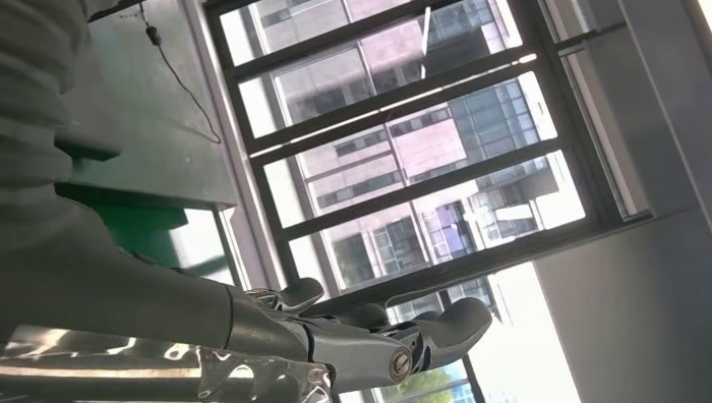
Is it the surface at (77,125) or the surface at (490,176) that's farther from the camera? Answer in JSON.
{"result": "surface at (490,176)"}
From the camera, how far is the surface at (226,14) in m? Answer in JSON.
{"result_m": 3.00}
Please tell me the depth of the surface at (518,43) as seen from the camera. Answer in m. Answer in JSON.
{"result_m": 2.59}
Estimate how far from the lens the surface at (490,372) is. Answer in m. Answer in JSON.
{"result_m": 2.69}
How far from the camera would you say the surface at (637,207) is in m? Answer in JSON.
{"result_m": 2.41}
How far from the camera would you say the surface at (634,19) is in m? Answer in JSON.
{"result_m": 2.20}
Taking depth into account, what's the distance between the surface at (634,19) and the surface at (490,176) in m? Answer in JSON.
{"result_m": 1.09}
